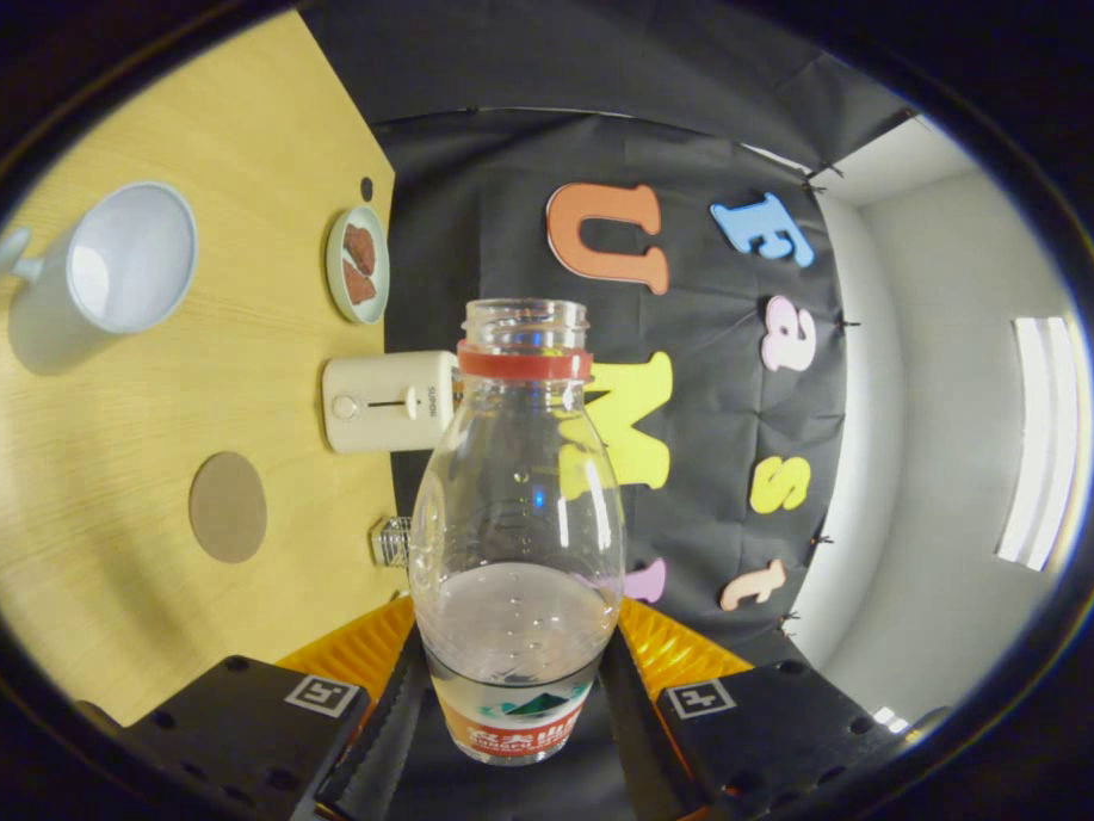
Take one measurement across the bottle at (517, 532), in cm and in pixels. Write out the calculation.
Physical size ≈ 5.5 cm
Edge pixels: (410, 532), (623, 532)
Apparent size = 623 - 410 = 213 px
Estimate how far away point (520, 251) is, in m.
0.74
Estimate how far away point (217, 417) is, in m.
0.25
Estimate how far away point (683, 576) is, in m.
1.02
